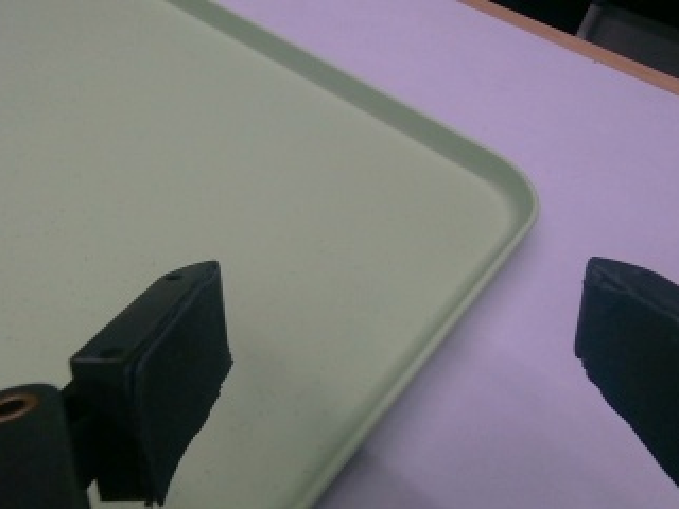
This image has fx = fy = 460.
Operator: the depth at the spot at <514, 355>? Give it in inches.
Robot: 6 in, roughly.
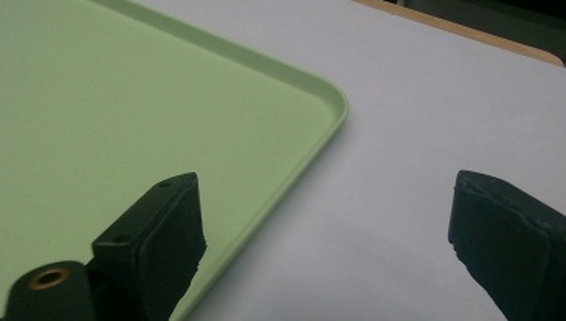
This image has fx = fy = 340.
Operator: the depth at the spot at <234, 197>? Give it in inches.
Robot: 7 in, roughly.
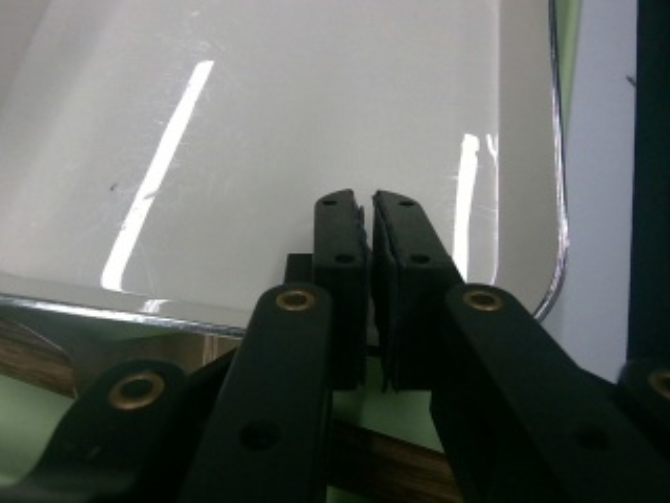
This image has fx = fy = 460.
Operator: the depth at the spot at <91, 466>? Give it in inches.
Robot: 2 in, roughly.
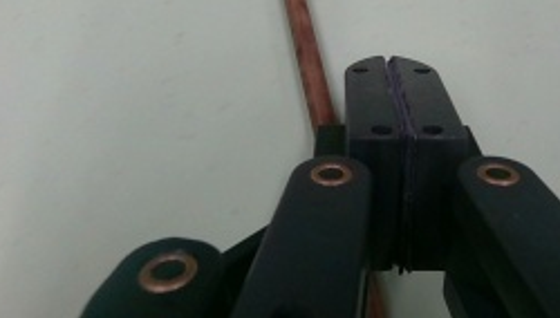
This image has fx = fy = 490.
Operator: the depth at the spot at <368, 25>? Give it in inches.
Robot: 5 in, roughly.
